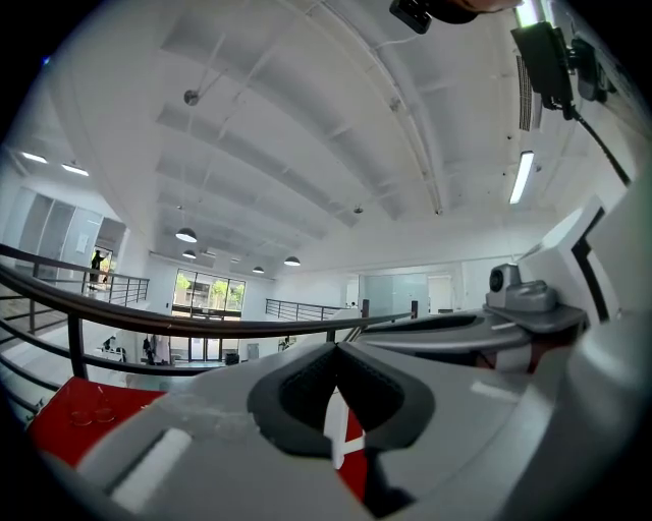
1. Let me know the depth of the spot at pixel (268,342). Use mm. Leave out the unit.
7711
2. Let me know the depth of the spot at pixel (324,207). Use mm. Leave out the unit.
4055
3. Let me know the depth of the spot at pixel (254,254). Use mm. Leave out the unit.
6994
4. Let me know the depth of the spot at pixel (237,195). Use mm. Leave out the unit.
3716
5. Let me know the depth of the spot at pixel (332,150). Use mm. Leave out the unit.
2256
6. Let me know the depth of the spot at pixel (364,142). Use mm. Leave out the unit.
2185
